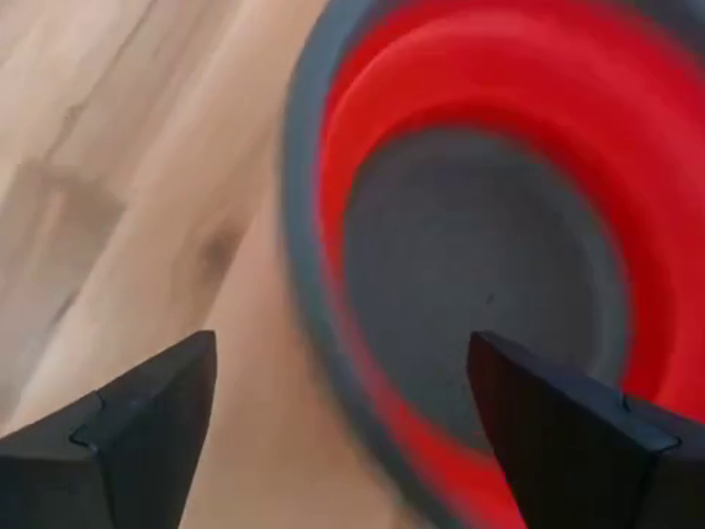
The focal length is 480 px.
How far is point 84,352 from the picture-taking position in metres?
0.15

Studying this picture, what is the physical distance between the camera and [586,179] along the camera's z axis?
0.711ft

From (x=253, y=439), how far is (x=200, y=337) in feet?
0.27

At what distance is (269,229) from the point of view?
0.19m

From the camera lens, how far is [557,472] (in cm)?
7.8

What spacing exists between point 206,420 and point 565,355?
16.1 centimetres

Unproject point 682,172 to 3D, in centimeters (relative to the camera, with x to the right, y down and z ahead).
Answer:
(12.9, -3.6, 20.0)

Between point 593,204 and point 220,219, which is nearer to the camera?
point 220,219

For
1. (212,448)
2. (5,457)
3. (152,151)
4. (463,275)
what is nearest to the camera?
(5,457)

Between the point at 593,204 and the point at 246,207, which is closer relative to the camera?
the point at 246,207

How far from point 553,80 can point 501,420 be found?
0.512ft

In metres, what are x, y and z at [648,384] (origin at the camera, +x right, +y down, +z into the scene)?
(0.116, 0.047, 0.198)

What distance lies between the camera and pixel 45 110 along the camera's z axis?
0.561ft

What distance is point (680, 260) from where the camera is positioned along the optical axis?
0.20 m

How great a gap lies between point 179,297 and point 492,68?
15.0 centimetres

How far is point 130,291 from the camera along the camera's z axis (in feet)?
0.54

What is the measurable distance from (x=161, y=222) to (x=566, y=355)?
0.561 feet

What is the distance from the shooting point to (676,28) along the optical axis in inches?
7.32

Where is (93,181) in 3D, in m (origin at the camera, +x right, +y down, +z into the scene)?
(-0.097, -0.031, 0.170)

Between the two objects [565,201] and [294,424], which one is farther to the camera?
[565,201]

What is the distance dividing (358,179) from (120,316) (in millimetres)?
103

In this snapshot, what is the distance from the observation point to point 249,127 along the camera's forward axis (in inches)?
7.82

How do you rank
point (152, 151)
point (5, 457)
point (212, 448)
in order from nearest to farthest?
1. point (5, 457)
2. point (212, 448)
3. point (152, 151)
